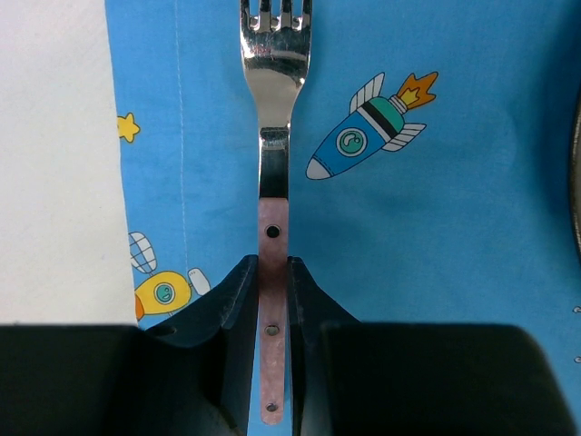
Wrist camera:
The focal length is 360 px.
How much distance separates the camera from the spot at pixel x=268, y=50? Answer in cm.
around 12.4 centimetres
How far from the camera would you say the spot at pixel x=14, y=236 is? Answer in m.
around 0.183 metres
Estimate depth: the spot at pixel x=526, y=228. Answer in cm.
around 13.8 centimetres
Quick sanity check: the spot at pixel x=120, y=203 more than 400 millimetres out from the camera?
no
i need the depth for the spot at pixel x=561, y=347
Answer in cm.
around 15.0 centimetres
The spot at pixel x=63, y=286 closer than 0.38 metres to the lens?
yes
